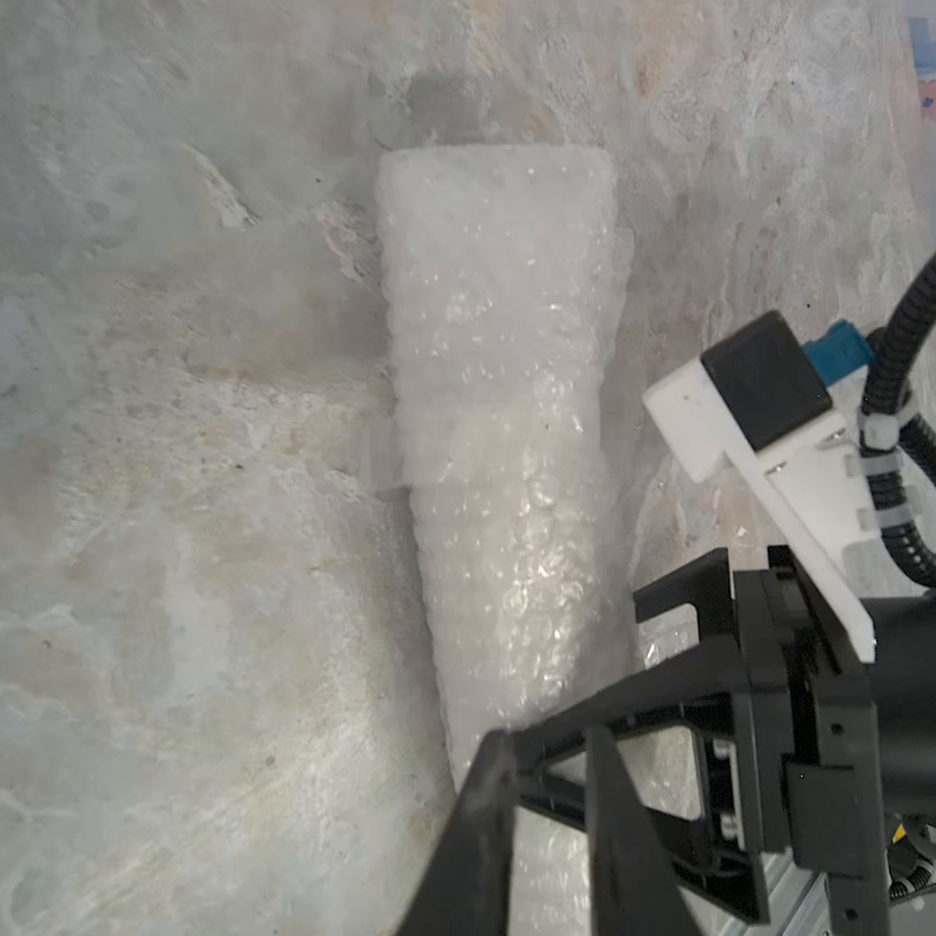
Operator: Along the viewing direction, how far away is the bubble wrap at column 506, row 247? Report lengths in inches. Return JSON.
Robot: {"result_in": 6.8}
Operator: Where does the bubble wrap at column 506, row 247 lie vertically with respect to the gripper's line of approach, according to the wrist camera? Report lengths in inches. Return JSON. Use signs: + is down.
Robot: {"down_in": -2.0}
Operator: Does reaching the bubble wrap at column 506, row 247 mean moving the hand left or right? Return JSON.
Robot: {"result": "left"}
